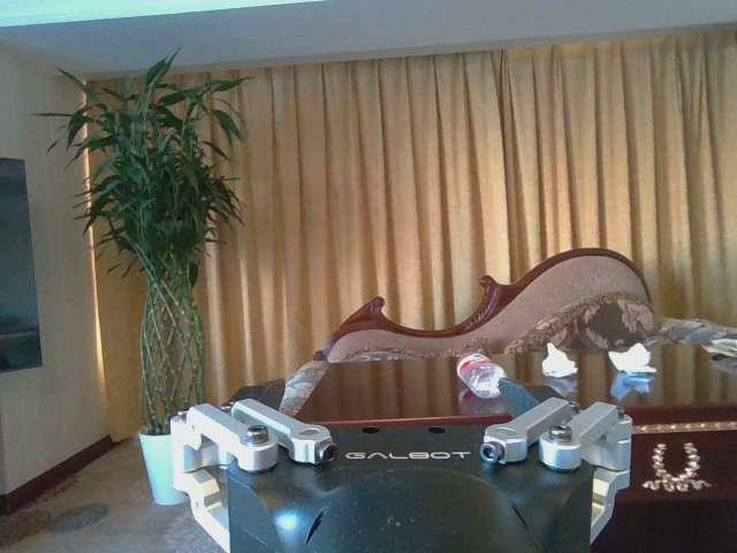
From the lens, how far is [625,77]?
9.252ft

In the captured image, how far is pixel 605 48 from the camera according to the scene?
2.819 m

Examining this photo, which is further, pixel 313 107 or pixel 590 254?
pixel 313 107

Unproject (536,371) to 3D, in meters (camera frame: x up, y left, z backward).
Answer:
(-0.183, -0.338, -0.926)

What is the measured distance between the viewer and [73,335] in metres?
2.650

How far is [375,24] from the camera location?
232.2 cm

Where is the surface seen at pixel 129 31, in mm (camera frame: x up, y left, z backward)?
(1236, 1192, -2217)

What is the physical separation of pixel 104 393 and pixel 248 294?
1124 millimetres

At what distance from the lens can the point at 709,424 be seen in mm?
696

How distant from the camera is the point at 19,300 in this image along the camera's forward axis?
2.019 metres

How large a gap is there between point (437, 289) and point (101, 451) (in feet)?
7.596

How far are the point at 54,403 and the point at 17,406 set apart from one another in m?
0.241

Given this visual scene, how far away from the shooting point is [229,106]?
282.1 cm

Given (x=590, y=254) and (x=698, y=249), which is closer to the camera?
(x=590, y=254)

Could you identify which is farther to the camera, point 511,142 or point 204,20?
point 511,142

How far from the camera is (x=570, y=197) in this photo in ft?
9.342

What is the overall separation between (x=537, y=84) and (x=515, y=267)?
1.164 m

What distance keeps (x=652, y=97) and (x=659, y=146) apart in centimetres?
31.2

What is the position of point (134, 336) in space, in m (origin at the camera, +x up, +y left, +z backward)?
(-0.351, 1.516, -2.884)

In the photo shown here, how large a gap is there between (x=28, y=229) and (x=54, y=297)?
61.0cm

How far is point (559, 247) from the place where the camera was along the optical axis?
9.287 ft
